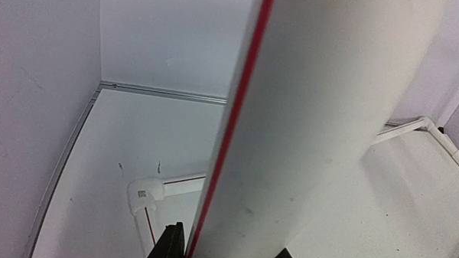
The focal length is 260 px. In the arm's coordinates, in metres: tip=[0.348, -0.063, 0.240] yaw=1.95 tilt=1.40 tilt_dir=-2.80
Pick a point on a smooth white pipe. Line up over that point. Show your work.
Smooth white pipe: at (359, 0)
Where the gripper would land: below the picture
Error right in the picture ~ -0.001 m
Error up in the picture ~ -0.008 m (as if seen from straight overhead; perspective puts the point's pixel above the landing spot)
Picture right, in the arm's axes = (cos(yaw), sin(yaw)) = (cos(1.95), sin(1.95)) = (-0.370, 0.929)
Picture up, in the arm's axes = (-sin(yaw), cos(yaw)) = (-0.929, -0.370)
Move = error right * picture right + error up * picture up = -0.001 * (-0.370, 0.929) + (-0.008) * (-0.929, -0.370) = (0.008, 0.002) m
Goal = tip + move = (0.348, -0.063) + (0.008, 0.002) = (0.356, -0.061) m
Distance to move = sqrt(0.008**2 + 0.002**2) = 0.008 m
Lined up before the move (within 0.02 m)? 0.008 < 0.02, so yes
